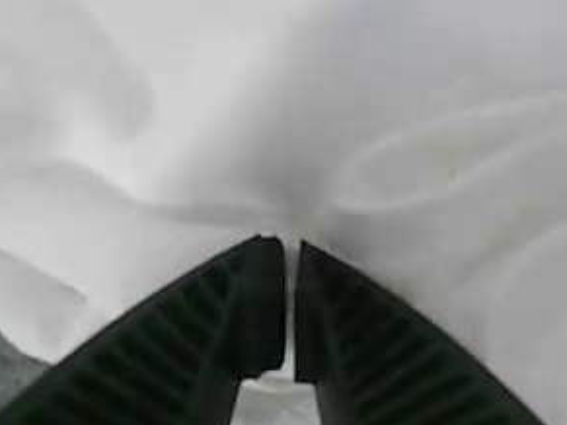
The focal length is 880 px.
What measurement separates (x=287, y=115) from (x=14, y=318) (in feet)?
0.169

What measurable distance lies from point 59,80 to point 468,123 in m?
0.054

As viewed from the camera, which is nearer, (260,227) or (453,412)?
(453,412)

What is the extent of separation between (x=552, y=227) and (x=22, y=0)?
0.076 m

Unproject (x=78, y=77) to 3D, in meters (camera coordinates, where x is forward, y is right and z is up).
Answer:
(0.114, -0.026, 0.018)

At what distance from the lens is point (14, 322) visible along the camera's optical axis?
133 mm

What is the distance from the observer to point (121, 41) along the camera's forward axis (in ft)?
0.366

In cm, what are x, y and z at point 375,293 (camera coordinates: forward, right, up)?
(11.8, 1.2, -1.1)

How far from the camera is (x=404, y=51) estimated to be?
109 mm

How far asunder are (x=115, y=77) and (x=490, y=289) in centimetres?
6.0

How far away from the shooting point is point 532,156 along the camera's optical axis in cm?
11.6

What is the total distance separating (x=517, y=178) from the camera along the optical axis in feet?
0.387

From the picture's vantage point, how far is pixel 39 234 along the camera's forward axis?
128mm

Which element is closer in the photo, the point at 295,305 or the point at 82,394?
the point at 82,394

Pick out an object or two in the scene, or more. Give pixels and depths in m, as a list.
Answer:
- white fabric (519, 43): 0.108 m

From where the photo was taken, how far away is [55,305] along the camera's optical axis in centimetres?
13.3

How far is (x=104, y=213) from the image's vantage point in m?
0.125
